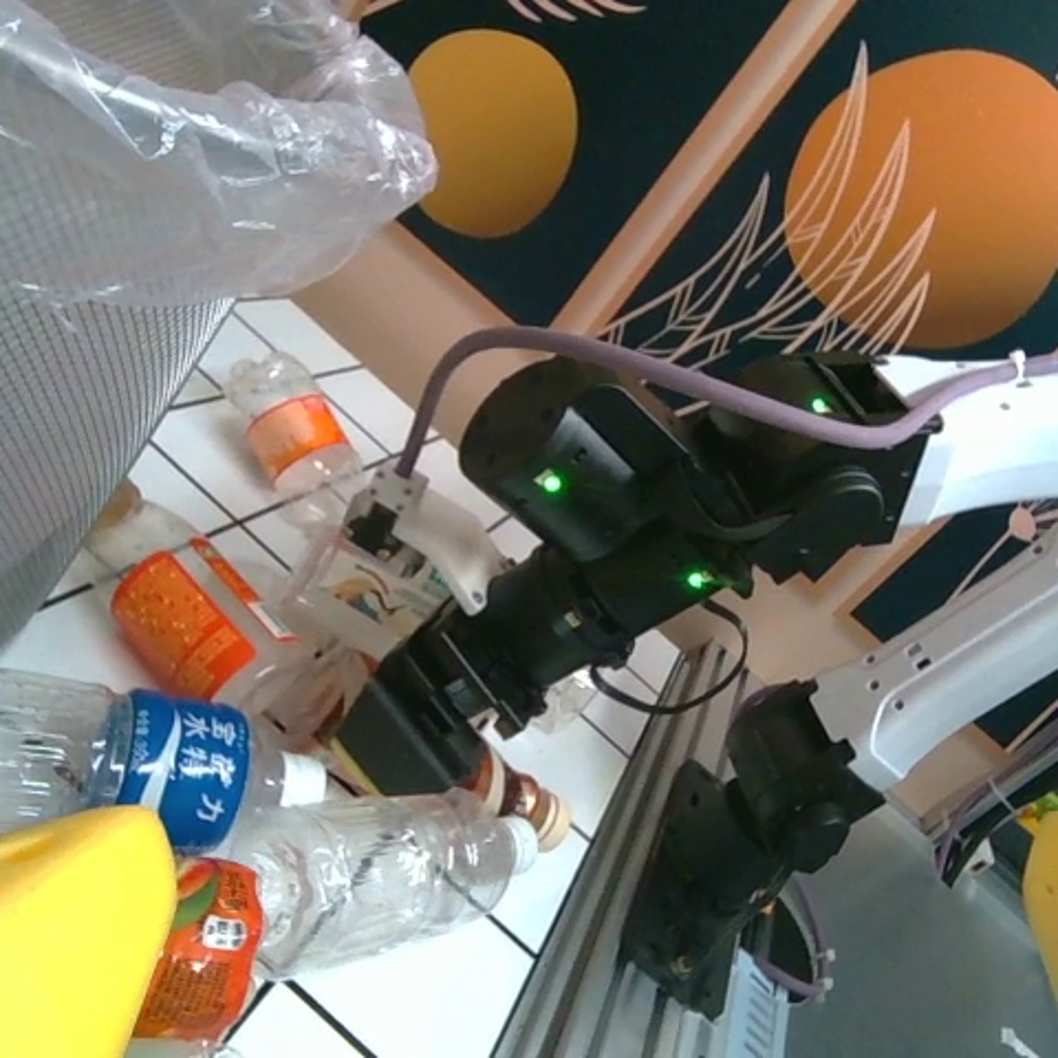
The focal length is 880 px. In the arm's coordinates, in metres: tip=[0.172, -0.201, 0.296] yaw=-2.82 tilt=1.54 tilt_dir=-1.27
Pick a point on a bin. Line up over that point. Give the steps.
Bin: pixel (40, 287)
Spot straight below the gripper: below the image
Offset right in the image: about -0.129 m
Offset up in the image: about 0.158 m
Image right, in the arm's axes = (cos(yaw), sin(yaw)) = (cos(-2.82), sin(-2.82)) = (-0.949, -0.316)
Image up, in the arm's axes = (-sin(yaw), cos(yaw)) = (0.316, -0.949)
Move = offset right * image right + offset up * image up = -0.129 * (-0.949, -0.316) + 0.158 * (0.316, -0.949) = (0.172, -0.109) m
New position = tip + move = (0.172, -0.201) + (0.172, -0.109) = (0.344, -0.310) m
Distance to move = sqrt(0.172^2 + (-0.109)^2) = 0.204 m
Lined up before the move (within 0.02 m)? 0.204 >= 0.02, so no
